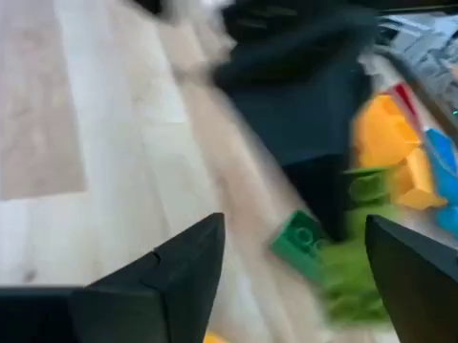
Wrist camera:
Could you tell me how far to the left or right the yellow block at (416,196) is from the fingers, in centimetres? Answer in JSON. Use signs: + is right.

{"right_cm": 14.3}

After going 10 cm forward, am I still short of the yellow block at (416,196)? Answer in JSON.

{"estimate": true}

